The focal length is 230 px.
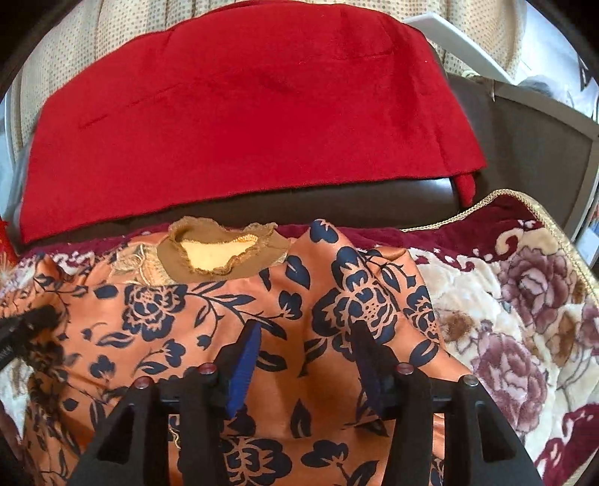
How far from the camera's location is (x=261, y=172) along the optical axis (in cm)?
32.7

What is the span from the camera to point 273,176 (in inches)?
12.97

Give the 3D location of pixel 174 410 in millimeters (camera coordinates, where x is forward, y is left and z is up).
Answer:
(64, 49, -57)

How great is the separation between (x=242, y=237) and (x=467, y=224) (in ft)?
1.248

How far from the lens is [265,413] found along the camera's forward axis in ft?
0.395

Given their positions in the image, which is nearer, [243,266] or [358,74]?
[243,266]

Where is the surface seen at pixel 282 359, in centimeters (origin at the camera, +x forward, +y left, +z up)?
(14.2, 1.4, -6.5)

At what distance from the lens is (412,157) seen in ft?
1.122

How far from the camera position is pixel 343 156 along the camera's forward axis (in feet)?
1.095

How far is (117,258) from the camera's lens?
0.219 metres

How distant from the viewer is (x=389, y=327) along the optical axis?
0.140 meters

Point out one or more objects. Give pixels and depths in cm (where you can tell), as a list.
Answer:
- orange floral garment (187, 318): 14.9 cm
- floral blanket (505, 318)
- red cloth (243, 112): 31.0 cm
- brown collar (225, 254): 24.5 cm

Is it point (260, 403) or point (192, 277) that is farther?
point (192, 277)

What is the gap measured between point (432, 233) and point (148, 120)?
1.795ft

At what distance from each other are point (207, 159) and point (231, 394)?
345mm

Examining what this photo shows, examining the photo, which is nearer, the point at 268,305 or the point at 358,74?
the point at 268,305

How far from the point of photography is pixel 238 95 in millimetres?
305

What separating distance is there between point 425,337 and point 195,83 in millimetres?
495
